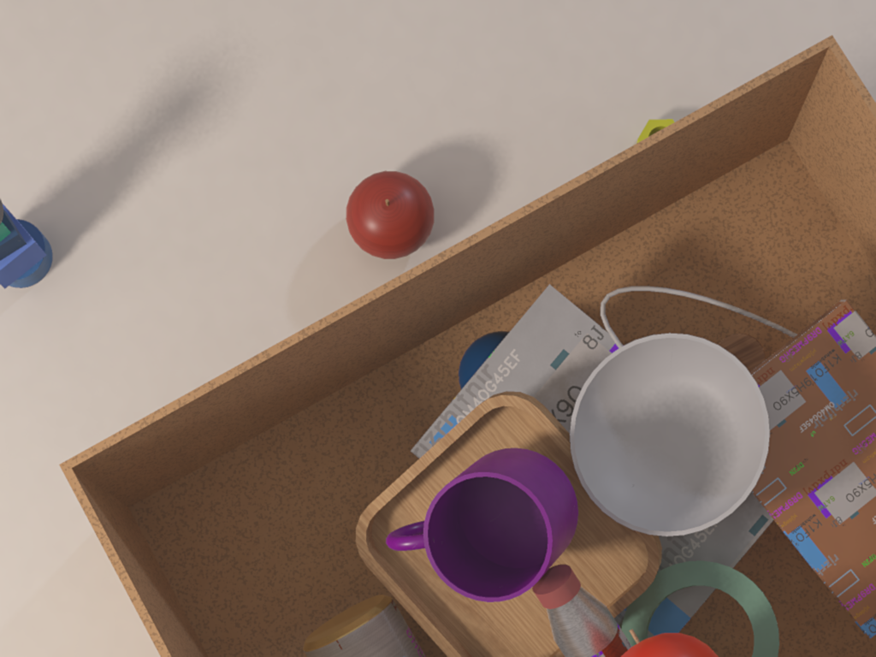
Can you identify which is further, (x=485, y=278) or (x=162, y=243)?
(x=162, y=243)

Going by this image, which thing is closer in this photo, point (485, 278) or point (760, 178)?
point (485, 278)

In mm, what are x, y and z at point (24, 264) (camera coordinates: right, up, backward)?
(-317, 49, -1610)

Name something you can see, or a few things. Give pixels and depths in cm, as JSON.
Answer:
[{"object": "bowl", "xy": [669, 435], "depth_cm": 146.1}]

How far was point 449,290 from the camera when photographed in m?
1.51

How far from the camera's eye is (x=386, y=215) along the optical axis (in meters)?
1.59

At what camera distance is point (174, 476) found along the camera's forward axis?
159.1 cm

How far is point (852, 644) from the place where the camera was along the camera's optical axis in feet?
5.15

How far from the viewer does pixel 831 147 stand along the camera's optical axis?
155.8 centimetres

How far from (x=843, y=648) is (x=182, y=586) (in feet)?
1.64

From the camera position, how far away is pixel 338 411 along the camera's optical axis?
5.314 feet

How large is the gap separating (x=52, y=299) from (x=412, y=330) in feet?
0.97

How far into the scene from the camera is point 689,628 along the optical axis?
5.175ft

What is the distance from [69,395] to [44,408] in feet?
0.07

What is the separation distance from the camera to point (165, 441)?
1472 mm

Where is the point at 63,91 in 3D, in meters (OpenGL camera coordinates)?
(-0.300, 0.190, -1.683)

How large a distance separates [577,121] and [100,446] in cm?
49.1

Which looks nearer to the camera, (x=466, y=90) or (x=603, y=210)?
(x=603, y=210)
